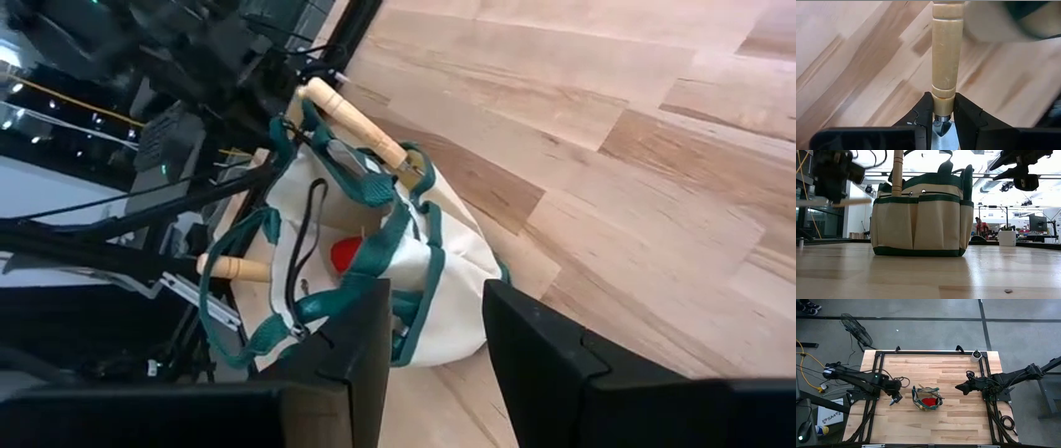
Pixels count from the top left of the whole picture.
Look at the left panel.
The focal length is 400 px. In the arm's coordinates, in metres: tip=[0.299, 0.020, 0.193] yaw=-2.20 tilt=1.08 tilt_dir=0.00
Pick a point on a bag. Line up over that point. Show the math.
Bag: pixel (360, 262)
Where the gripper would land: (681, 356)
Gap right in the picture ≈ -0.111 m
Gap up in the picture ≈ 0.050 m
Picture right, in the arm's axes = (cos(yaw), sin(yaw)) = (cos(-2.20), sin(-2.20)) = (-0.589, -0.808)
Picture up, in the arm's axes = (-sin(yaw), cos(yaw)) = (0.808, -0.589)
Move = gap right · picture right + gap up · picture up = -0.111 · (-0.589, -0.808) + 0.050 · (0.808, -0.589) = (0.106, 0.060) m
New position = tip + move = (0.299, 0.020) + (0.106, 0.060) = (0.405, 0.080) m
Distance to move = √(0.106² + 0.060²) = 0.122 m
Lined up already (within 0.02 m)? 0.122 ≥ 0.02, so no
